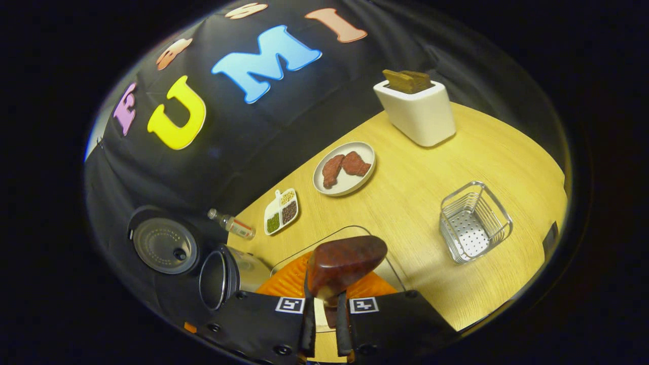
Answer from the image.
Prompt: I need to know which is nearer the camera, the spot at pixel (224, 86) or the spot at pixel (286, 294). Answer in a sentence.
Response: Weighing the spot at pixel (224, 86) against the spot at pixel (286, 294) for camera distance, the nearer is the spot at pixel (286, 294).

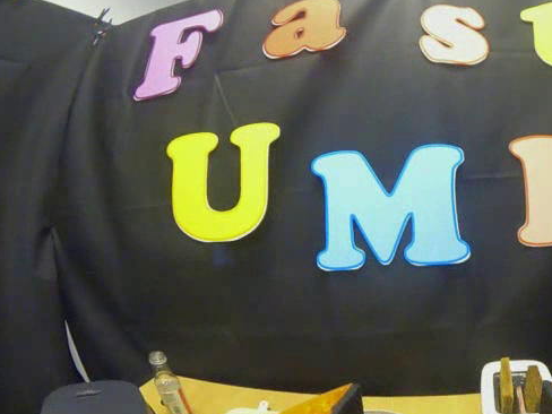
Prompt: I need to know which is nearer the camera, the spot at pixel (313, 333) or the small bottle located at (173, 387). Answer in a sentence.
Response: Weighing the spot at pixel (313, 333) against the small bottle located at (173, 387) for camera distance, the nearer is the small bottle located at (173, 387).

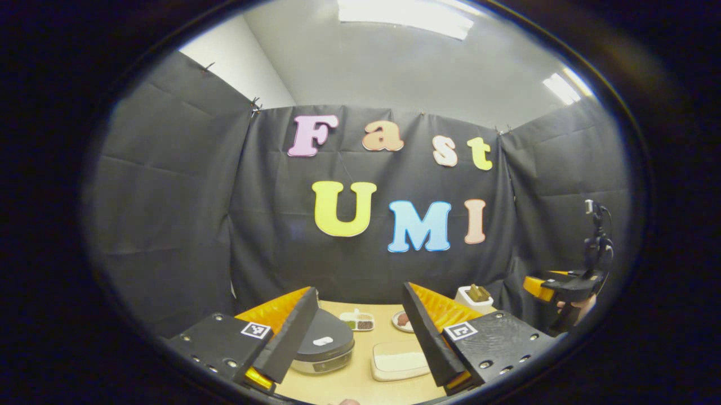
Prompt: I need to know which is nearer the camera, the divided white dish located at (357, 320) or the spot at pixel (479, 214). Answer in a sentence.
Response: Weighing the divided white dish located at (357, 320) against the spot at pixel (479, 214) for camera distance, the nearer is the divided white dish located at (357, 320).

